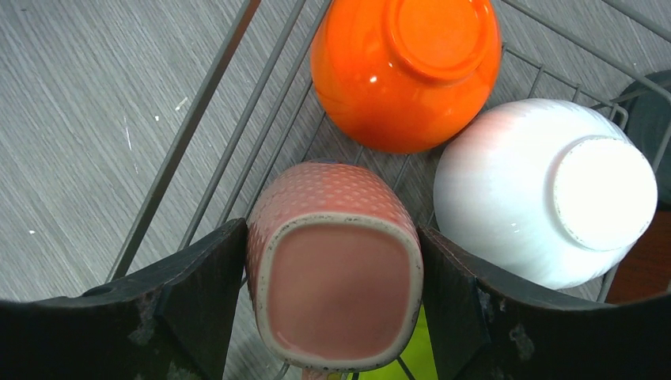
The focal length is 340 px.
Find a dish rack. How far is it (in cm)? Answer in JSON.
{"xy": [604, 103], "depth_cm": 24.1}
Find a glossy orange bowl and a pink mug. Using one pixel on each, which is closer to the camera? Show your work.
Glossy orange bowl: at (406, 53), depth ≈ 15.6 cm
Pink mug: at (334, 268), depth ≈ 10.5 cm
Depths: 10.5 < 15.6
Closer: pink mug
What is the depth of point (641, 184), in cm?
16.0
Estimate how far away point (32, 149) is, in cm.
20.8
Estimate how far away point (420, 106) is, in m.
0.17
